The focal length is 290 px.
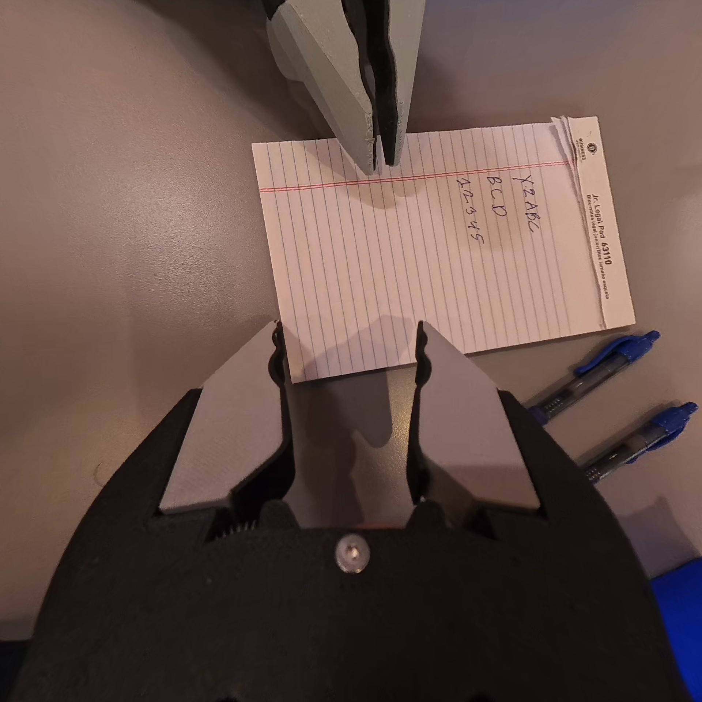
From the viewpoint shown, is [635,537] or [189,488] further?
[635,537]

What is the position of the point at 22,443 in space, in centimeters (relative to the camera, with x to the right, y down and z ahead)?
(-15.9, 4.5, 14.3)

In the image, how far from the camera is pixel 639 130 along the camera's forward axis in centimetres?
18.5

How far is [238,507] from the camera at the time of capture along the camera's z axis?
0.207 feet

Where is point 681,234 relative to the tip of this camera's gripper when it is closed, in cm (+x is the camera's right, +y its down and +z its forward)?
(20.9, -5.8, 3.3)

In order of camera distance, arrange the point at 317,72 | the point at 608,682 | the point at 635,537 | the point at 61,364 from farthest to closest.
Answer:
the point at 635,537, the point at 61,364, the point at 317,72, the point at 608,682

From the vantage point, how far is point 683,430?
7.09 inches

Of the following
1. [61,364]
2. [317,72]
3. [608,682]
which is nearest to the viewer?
[608,682]

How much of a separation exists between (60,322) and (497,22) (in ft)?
0.980

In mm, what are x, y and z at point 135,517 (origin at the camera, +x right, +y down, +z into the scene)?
(-43, 33, 58)

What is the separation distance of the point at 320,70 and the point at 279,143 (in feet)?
0.185

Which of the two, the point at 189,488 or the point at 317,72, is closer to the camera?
the point at 189,488

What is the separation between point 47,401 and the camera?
0.145 meters

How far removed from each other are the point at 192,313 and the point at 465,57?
0.712ft

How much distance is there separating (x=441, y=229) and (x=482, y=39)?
0.121 metres

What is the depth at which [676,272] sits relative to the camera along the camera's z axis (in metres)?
0.184

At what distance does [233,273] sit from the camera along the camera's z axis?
156 mm

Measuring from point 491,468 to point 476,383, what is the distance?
31 millimetres

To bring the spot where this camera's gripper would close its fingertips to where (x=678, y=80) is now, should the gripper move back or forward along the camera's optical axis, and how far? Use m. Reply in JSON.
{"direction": "forward", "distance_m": 0.037}

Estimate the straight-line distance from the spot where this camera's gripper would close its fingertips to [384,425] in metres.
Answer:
0.059

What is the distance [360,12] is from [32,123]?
16.9cm

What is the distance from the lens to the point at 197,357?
0.153 m

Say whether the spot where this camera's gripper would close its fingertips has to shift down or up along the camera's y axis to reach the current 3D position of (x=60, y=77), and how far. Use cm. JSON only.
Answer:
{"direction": "up", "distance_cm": 12.6}

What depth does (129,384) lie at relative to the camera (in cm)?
14.9

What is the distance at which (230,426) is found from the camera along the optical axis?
7.8cm

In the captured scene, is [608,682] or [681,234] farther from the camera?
[681,234]

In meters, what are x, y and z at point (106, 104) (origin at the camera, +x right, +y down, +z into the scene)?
(-0.127, -0.128, 0.153)
